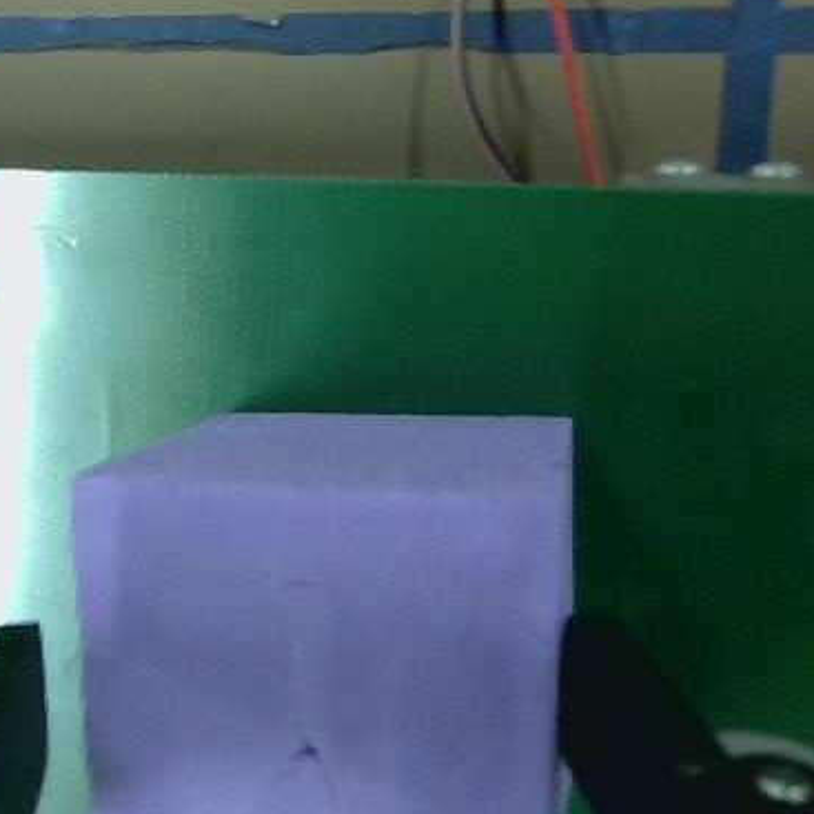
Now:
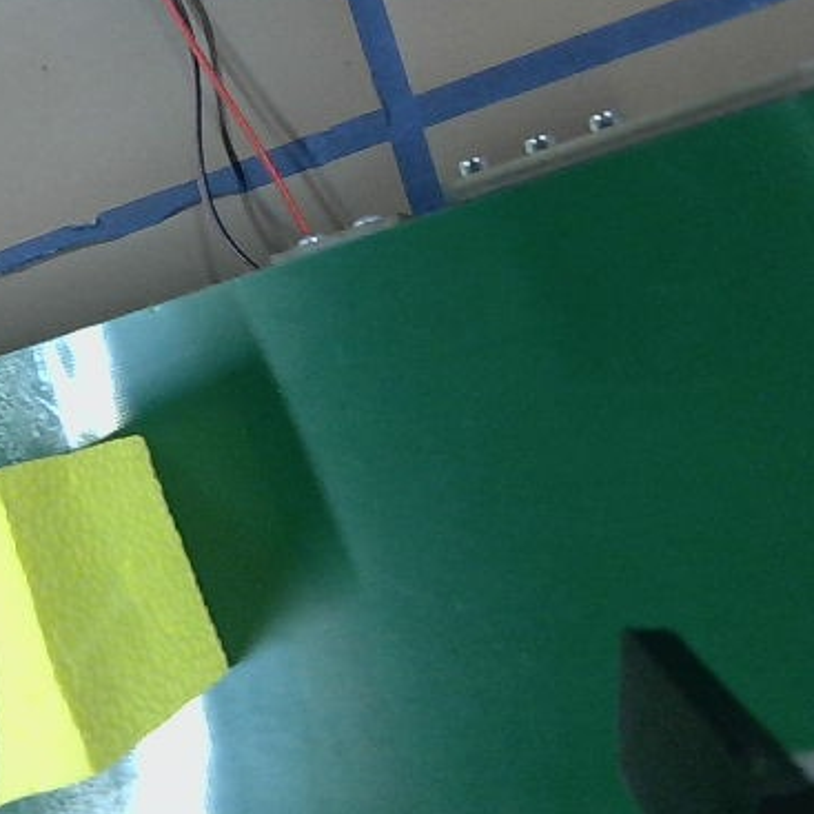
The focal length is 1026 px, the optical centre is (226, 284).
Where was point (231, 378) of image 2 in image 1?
[508, 314]
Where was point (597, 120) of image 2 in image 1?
out of view
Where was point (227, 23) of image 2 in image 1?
out of view
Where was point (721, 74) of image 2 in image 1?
out of view
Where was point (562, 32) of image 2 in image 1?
out of view
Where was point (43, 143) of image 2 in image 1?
out of view
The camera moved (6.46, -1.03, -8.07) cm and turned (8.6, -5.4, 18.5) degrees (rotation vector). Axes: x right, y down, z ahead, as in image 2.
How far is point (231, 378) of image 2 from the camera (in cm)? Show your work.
Match in image 1: (508, 314)
Lens distortion: small
Corrected for the turn = (508, 314) rotated by (-8.6, 5.4, -18.5) degrees = (637, 359)
Disparity in x = 637 - 231 = 406 px
Pixels from centre = 637 - 226 = 411 px
Depth = (focal length * move right - pixels from centre * move ahead) / disparity = (1026 * 6.46 - 411 * (-8.07)) / 406 = (6627.96 - (-3316.77)) / 406 = 9944.73 / 406 = 24.5 cm
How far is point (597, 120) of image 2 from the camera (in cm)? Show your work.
Match in image 1: out of view, so can't triangulate
Depth by eye ≈ 27.4 cm
